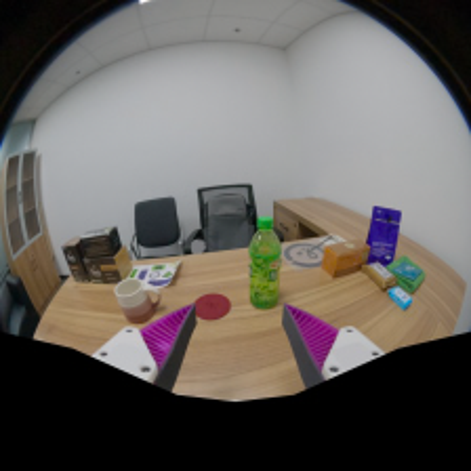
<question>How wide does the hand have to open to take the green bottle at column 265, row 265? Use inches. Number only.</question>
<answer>2.3</answer>
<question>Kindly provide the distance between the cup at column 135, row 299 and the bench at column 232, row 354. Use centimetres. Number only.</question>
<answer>22.5</answer>
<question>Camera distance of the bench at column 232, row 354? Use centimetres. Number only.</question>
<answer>27.9</answer>
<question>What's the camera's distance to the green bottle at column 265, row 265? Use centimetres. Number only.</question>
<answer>34.7</answer>
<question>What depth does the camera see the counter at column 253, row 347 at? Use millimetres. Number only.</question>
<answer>291</answer>
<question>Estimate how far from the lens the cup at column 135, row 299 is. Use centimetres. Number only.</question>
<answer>32.7</answer>
